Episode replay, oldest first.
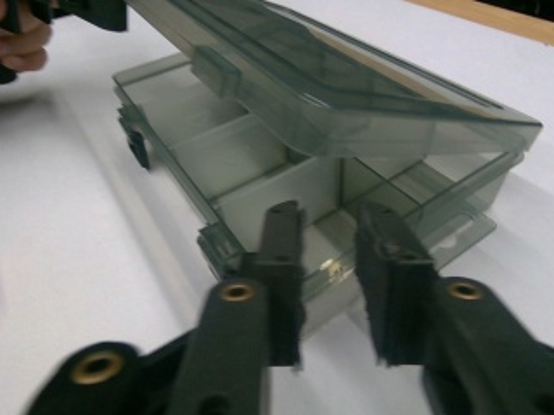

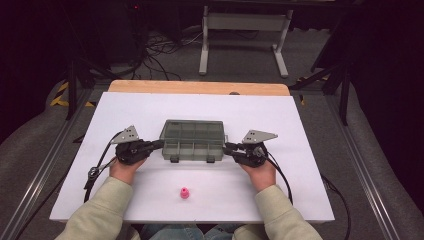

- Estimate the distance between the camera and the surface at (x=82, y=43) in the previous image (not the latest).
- around 15.5 inches
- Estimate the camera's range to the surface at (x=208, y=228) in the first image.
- around 5.4 inches
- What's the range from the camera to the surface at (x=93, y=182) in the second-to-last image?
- around 9.2 inches
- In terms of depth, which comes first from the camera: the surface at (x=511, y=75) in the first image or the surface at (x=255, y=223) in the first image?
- the surface at (x=255, y=223) in the first image
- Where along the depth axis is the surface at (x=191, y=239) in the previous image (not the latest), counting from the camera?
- around 7.6 inches
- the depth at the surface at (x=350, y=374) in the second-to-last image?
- around 5.4 inches
